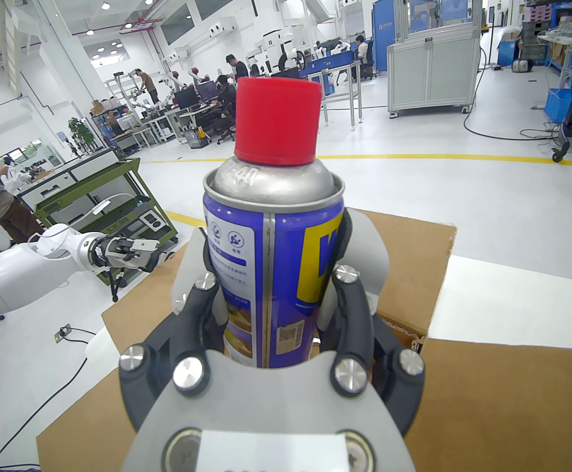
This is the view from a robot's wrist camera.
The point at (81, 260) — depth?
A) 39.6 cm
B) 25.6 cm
A)
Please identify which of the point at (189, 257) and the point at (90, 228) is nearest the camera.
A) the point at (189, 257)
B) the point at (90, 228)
A)
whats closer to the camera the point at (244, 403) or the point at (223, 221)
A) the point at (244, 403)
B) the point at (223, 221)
A)
